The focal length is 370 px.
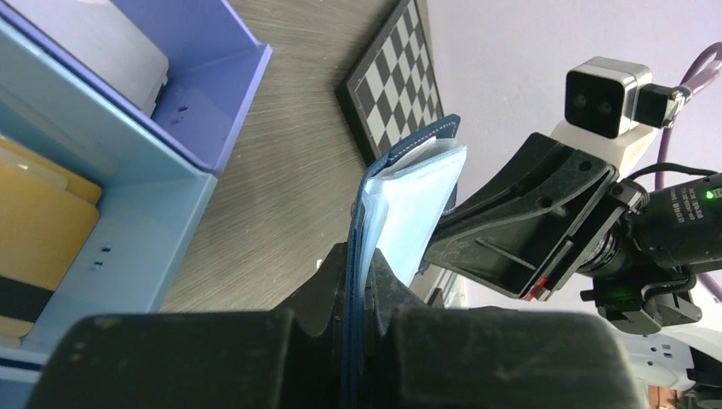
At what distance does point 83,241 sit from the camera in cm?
15.3

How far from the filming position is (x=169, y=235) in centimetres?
13.2

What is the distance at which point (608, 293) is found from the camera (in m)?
0.304

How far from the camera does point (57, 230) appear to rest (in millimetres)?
145

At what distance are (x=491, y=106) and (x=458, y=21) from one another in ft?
0.582

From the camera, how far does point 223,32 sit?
17.3cm

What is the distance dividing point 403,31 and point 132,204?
46.7cm

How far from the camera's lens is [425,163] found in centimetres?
15.5

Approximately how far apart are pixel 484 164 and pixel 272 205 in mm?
597

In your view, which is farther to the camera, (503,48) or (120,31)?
(503,48)

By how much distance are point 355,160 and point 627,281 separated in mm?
278

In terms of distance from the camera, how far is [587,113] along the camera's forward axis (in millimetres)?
241

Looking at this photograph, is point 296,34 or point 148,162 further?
point 296,34

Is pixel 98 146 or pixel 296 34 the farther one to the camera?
pixel 296 34

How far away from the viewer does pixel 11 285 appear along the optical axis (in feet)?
0.436

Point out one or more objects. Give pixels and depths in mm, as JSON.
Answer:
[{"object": "orange-gold credit card", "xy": [38, 221], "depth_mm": 140}, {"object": "wallet", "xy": [409, 196], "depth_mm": 147}]

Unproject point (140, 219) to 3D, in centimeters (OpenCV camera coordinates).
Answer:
(-8.8, 0.6, 14.5)

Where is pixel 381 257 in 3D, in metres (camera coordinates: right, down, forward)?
(0.007, 0.017, 0.123)
